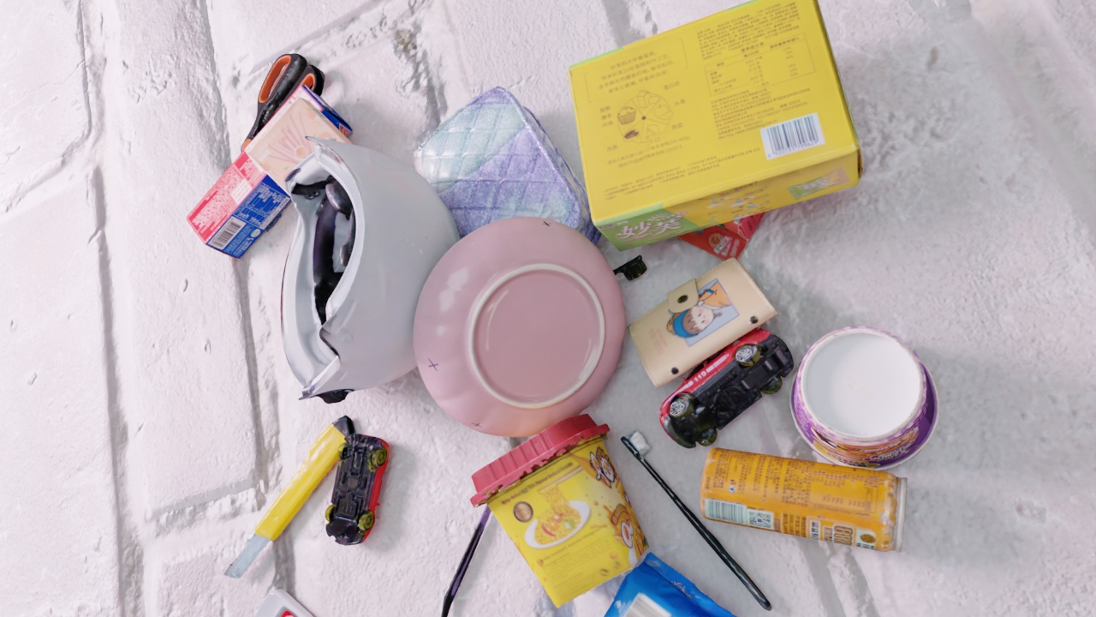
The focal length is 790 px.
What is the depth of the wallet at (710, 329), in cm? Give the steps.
Edges: (639, 357), (756, 283)
Real span ≈ 11.8 cm
Span in the image = √((756 - 639)² + (357 - 283)²) = 138 px
Depth = focal length · real span / span in the image = 790 · 11.8 / 138 = 67.6 cm
